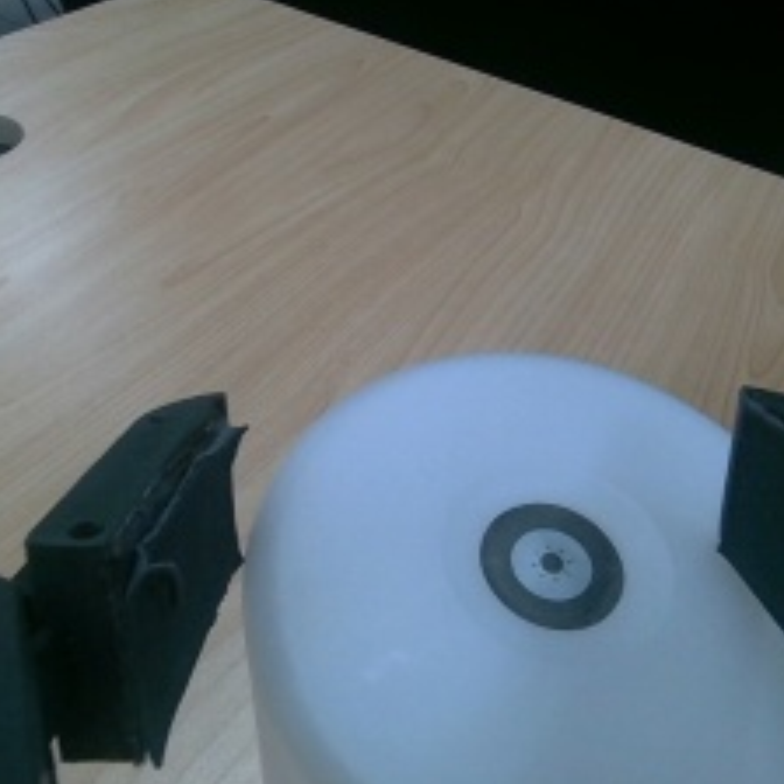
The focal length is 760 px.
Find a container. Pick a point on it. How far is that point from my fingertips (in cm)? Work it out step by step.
Where the fingertips would meet: at (468, 442), depth: about 11.2 cm
Container: at (551, 610), depth: about 8.8 cm
Forward = object depth - fingertip depth = 8.8 - 11.2 = -2.4 cm
Right of the fingertips: about 0.7 cm
Down from the fingertips: about 1.8 cm
Total distance = sqrt(forward^2 + right^2 + down^2) = sqrt((-2.4)^2 + 0.7^2 + 1.8^2) = 3.1 cm
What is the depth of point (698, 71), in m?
0.491
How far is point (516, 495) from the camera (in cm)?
9.7
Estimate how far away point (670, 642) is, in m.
0.086
